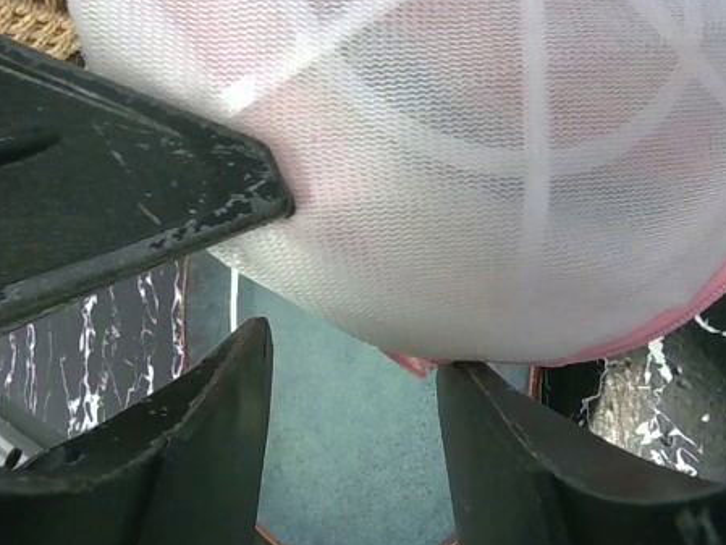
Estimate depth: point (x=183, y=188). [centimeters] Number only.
9.7
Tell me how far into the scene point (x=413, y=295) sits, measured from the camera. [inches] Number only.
4.5
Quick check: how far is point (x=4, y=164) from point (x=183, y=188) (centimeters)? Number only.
2.5
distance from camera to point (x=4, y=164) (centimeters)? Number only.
9.0
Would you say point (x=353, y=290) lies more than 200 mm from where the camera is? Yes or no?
no
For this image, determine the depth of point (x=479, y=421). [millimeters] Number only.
99
